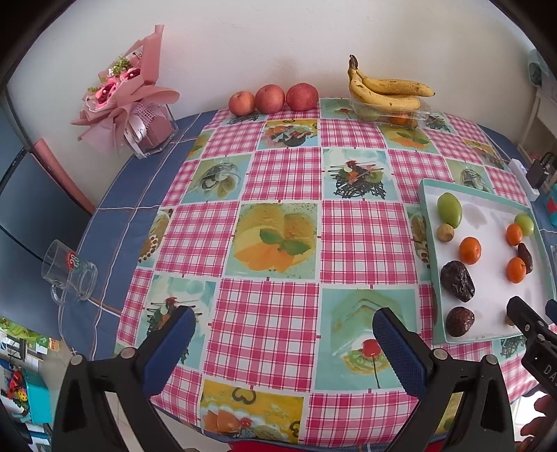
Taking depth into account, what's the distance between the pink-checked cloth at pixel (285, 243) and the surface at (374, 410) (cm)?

22.8 centimetres

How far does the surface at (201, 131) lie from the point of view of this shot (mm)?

480 millimetres

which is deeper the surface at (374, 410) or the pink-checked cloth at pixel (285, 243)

The pink-checked cloth at pixel (285, 243)

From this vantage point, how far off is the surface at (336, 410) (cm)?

16.5 centimetres

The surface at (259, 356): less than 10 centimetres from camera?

No

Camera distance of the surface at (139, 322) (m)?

0.247 metres

